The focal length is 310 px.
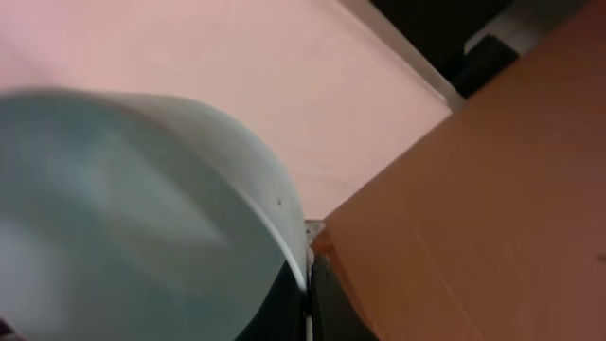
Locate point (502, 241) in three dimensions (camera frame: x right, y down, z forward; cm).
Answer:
(30.1, 10.7, 45.3)

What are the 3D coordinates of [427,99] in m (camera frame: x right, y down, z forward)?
(0.204, -0.111, 0.491)

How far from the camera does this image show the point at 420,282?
0.528 meters

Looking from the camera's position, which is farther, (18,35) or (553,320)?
(553,320)

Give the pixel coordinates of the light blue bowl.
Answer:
(143,218)

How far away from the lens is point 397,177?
591 millimetres

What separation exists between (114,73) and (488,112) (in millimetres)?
523

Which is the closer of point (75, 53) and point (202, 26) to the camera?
point (75, 53)

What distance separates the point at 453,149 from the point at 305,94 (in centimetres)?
30.9

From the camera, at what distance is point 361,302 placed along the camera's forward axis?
600 millimetres

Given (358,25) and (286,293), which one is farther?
(358,25)

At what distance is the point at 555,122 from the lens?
434 millimetres

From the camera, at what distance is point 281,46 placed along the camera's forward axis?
12.03 inches

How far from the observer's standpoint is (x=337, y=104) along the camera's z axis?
0.409m

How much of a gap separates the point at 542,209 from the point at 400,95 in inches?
10.01

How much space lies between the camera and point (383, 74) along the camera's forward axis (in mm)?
406

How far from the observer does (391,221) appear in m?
0.584

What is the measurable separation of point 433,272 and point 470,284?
5.8 centimetres
